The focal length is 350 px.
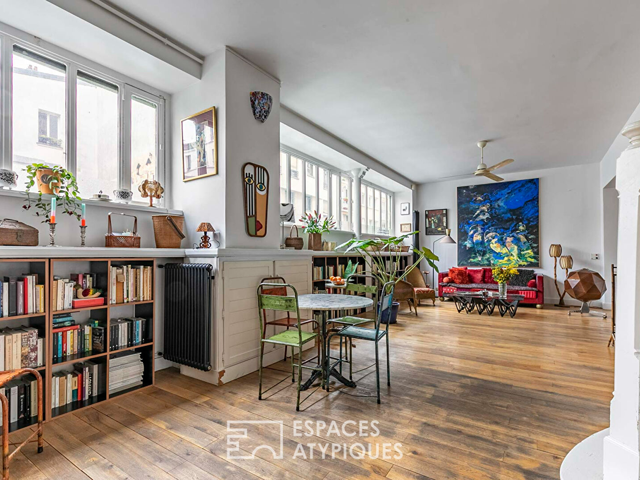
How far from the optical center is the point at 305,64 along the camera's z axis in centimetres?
359

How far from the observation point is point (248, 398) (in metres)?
2.78

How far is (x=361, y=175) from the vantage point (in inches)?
285

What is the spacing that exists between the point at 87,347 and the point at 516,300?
641 cm

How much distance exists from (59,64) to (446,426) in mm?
4155

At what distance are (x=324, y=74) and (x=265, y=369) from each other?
124 inches

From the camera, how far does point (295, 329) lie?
3.61m

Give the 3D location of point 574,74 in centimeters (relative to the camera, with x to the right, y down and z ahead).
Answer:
(273, -178, 380)

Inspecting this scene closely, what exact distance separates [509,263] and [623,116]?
4095 mm

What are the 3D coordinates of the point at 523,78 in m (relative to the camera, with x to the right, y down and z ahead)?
(2.23, -1.78, 3.90)

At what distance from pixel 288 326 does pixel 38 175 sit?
2.31 m

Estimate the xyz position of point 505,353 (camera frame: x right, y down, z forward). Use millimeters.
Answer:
(2119, 1302, 4059)

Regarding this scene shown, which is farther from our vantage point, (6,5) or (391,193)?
(391,193)

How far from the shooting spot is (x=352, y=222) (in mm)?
7503

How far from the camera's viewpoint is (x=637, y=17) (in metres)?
2.92

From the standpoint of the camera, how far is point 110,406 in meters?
2.63

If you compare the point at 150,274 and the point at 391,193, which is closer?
the point at 150,274

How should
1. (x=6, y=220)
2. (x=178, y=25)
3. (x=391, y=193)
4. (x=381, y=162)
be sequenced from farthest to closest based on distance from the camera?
(x=391, y=193), (x=381, y=162), (x=178, y=25), (x=6, y=220)

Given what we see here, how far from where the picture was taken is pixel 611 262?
283 inches

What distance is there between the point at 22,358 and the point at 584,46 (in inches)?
205

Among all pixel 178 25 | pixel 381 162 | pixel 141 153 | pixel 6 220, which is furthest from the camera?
pixel 381 162

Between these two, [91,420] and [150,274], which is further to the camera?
[150,274]

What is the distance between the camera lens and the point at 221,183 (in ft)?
10.8
